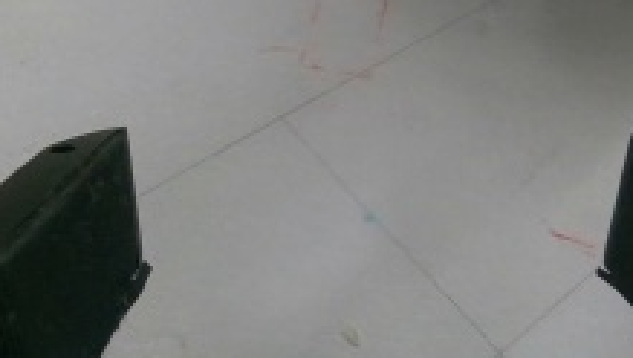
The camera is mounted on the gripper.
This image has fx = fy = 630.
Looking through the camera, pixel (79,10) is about 21.3 centimeters away.
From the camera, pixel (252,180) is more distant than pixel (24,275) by 10.7 centimeters.
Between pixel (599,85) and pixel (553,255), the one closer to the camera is pixel (553,255).
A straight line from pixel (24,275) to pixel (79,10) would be 16.3 centimeters long.
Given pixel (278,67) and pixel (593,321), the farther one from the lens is pixel (278,67).
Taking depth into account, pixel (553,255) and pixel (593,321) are 2.1 centimeters apart.
